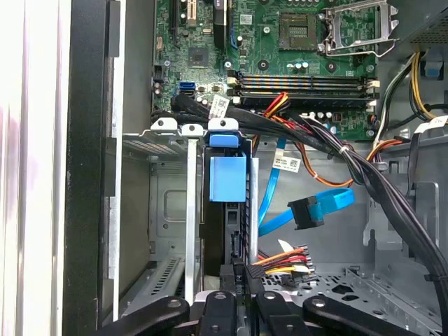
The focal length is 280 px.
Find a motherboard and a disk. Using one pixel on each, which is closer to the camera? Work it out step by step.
Motherboard: pixel (280, 42), depth ≈ 30.4 cm
Disk: pixel (228, 179), depth ≈ 16.1 cm
Compare the depths: 16.1 < 30.4
Closer to the camera: disk
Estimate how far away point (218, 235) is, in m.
0.165
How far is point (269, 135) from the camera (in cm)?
24.1
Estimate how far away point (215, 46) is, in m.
0.281
